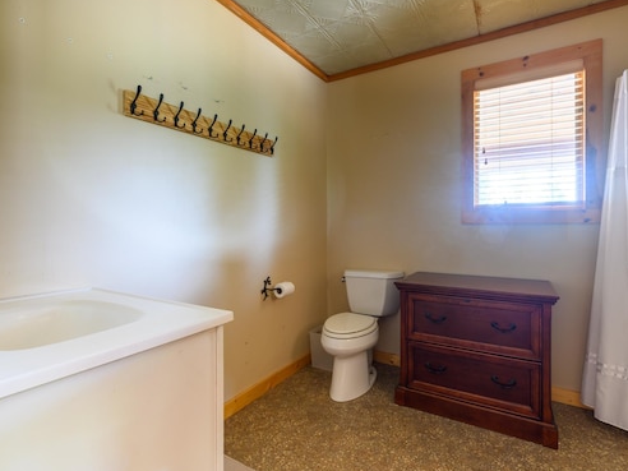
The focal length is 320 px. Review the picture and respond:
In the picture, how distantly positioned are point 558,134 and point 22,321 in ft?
8.78

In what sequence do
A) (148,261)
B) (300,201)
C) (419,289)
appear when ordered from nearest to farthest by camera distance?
(148,261) → (419,289) → (300,201)

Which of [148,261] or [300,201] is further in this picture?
[300,201]

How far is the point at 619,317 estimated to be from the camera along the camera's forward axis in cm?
153

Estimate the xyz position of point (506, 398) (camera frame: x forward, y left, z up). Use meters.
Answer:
(1.62, -1.02, -0.86)

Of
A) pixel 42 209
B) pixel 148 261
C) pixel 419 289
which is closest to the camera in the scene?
pixel 42 209

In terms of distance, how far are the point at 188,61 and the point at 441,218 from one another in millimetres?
1818

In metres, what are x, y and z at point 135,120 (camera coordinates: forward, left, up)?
(1.47, 0.78, 0.51)

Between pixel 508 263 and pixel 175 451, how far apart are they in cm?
201

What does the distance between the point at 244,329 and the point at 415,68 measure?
219 cm

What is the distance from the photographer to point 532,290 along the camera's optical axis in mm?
1623

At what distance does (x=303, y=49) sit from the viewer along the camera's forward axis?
2281 millimetres

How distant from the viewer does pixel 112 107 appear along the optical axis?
140cm

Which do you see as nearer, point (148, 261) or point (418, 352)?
point (148, 261)

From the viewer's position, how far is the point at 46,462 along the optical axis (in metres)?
0.66

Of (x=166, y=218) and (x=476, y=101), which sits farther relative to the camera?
(x=476, y=101)

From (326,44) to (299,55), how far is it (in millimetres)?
245

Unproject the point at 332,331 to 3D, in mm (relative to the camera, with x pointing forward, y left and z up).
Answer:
(1965, -126, -586)

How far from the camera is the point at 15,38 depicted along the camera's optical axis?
1155 millimetres

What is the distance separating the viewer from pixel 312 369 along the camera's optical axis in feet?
7.93

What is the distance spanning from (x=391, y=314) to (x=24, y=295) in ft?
6.54

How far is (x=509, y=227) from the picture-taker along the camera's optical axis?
6.49ft

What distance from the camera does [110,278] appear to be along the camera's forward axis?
55.6 inches
